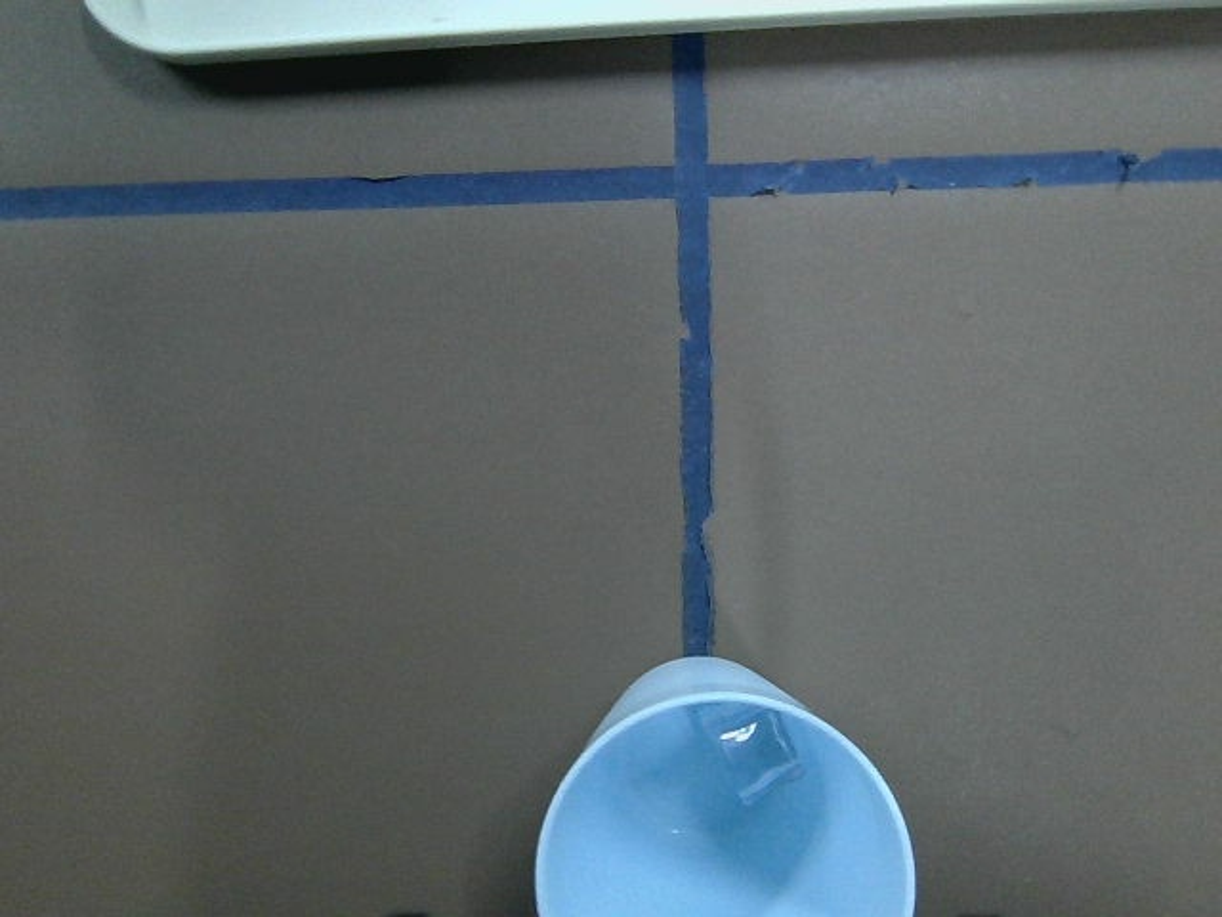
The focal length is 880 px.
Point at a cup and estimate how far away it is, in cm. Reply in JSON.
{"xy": [715, 801], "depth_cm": 25.3}
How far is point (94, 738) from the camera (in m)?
0.271
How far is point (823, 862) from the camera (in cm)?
21.7
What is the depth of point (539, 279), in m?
0.265
